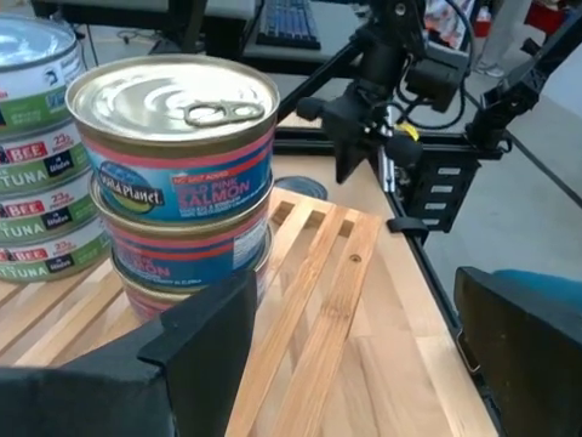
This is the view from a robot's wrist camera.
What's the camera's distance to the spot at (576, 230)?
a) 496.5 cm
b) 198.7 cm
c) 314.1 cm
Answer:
b
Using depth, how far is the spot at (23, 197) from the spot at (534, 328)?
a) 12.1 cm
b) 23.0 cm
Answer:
b
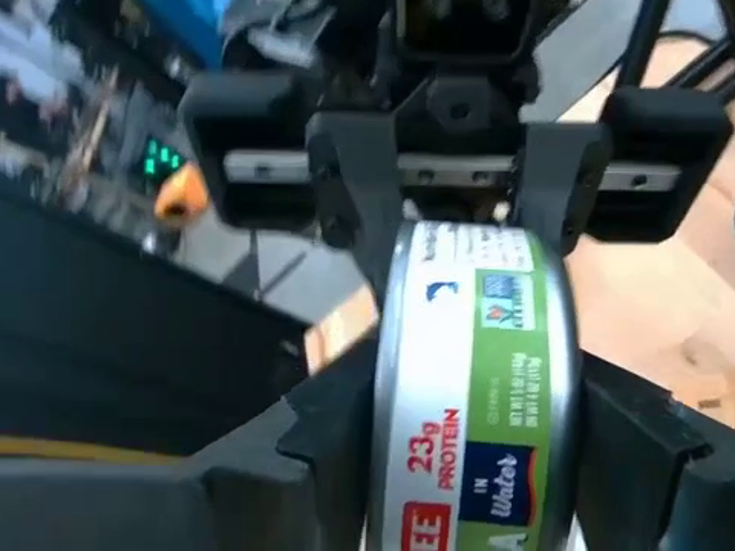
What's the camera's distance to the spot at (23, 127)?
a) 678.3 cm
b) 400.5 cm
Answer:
b
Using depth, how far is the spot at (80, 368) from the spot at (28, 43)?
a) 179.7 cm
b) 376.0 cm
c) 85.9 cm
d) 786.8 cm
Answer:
b
